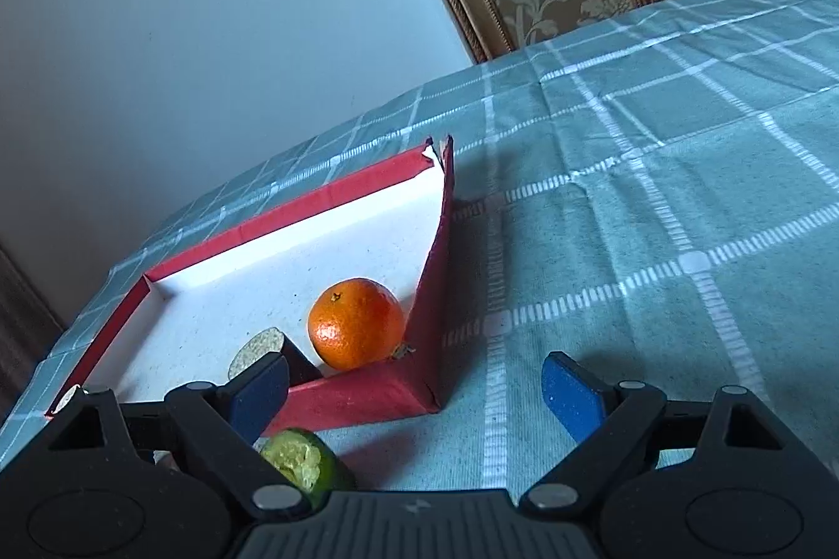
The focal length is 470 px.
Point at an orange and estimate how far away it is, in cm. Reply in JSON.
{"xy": [356, 320], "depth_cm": 19.4}
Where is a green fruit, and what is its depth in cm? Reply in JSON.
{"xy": [296, 453], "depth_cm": 14.8}
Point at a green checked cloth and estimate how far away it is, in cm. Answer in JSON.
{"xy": [691, 189], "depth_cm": 20.5}
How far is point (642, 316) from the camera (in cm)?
16.2
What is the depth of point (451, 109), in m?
0.481
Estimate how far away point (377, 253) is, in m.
0.295
